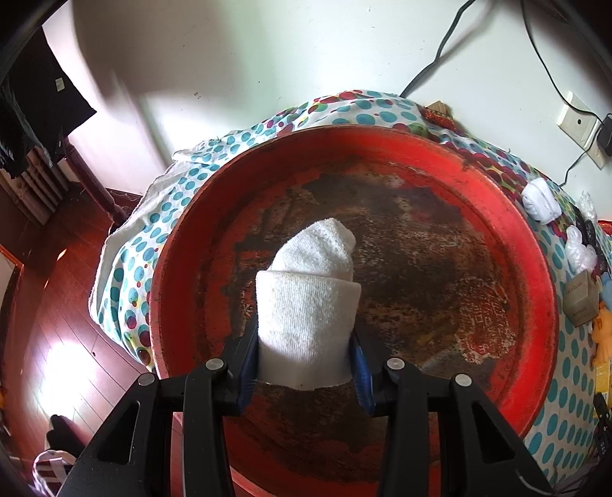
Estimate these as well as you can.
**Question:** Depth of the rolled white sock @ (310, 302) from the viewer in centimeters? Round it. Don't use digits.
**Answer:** nine centimetres

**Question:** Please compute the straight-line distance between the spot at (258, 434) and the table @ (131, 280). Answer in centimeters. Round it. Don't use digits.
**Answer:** thirty-one centimetres

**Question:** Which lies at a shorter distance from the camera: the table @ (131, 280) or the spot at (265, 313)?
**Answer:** the spot at (265, 313)

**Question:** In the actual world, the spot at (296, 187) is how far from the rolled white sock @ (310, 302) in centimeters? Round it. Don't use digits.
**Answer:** sixteen centimetres

